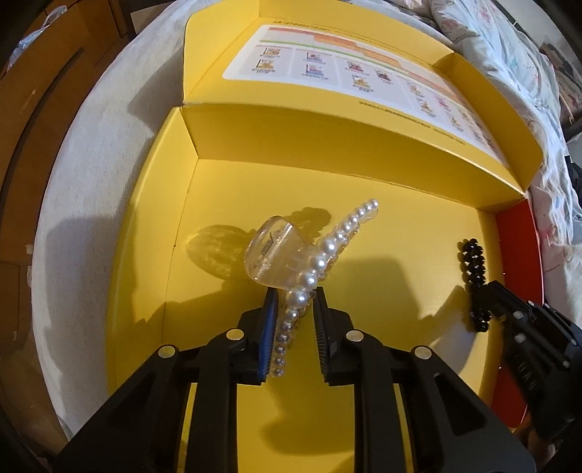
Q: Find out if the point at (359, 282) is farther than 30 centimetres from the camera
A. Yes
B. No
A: B
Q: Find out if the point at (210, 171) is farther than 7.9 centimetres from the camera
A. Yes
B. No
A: A
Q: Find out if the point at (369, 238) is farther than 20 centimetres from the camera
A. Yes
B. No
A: B
